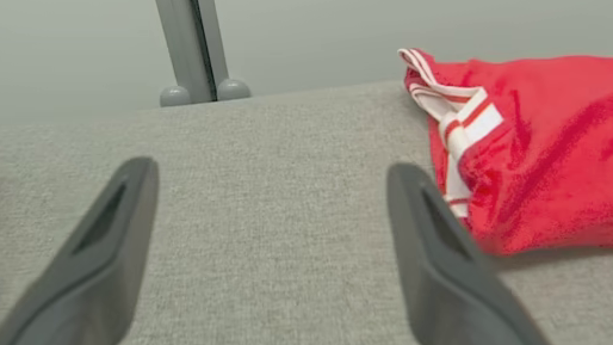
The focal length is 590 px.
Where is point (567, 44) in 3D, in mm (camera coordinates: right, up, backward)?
(299, 148, -677)

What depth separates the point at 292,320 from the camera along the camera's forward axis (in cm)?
22.1

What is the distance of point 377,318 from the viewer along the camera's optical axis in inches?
8.62

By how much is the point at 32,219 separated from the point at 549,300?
23.9 centimetres

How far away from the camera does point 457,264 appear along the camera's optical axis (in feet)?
0.28

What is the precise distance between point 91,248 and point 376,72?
0.64 meters

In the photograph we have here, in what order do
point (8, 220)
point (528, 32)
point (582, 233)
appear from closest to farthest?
1. point (582, 233)
2. point (8, 220)
3. point (528, 32)

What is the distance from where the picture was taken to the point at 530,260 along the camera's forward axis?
0.772 ft

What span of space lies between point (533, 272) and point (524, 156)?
4.5cm

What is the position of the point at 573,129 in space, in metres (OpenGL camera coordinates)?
(0.110, 0.018, -0.246)

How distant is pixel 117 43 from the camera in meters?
0.66

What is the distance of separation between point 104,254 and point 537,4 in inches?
26.22

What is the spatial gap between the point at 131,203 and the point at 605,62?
31.1 cm

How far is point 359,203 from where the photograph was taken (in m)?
0.28

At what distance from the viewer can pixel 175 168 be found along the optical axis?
320mm

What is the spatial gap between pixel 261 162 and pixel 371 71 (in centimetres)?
40.3

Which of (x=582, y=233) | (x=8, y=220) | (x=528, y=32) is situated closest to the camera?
(x=582, y=233)

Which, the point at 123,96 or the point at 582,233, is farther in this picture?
the point at 123,96

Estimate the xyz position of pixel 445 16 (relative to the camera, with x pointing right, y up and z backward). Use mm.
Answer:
(155, 176, -655)

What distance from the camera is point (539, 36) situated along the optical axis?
0.67 meters

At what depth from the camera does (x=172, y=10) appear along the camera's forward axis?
647mm

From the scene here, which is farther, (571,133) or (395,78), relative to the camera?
(395,78)
